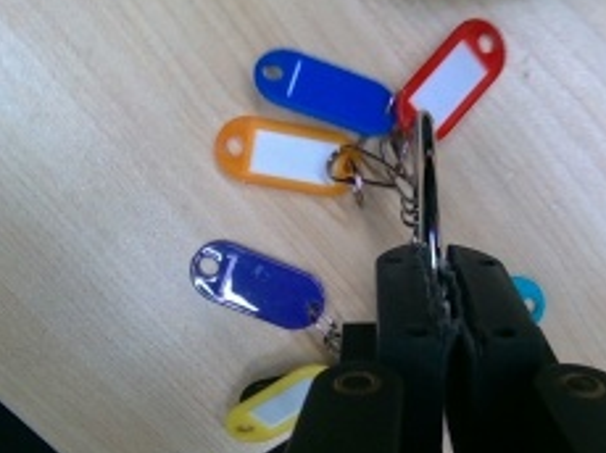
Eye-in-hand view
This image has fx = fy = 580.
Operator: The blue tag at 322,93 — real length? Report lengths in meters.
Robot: 0.045
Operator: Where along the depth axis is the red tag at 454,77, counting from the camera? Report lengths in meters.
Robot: 0.192
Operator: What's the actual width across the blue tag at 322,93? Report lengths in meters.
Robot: 0.018
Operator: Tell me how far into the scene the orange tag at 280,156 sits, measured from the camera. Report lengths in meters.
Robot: 0.191
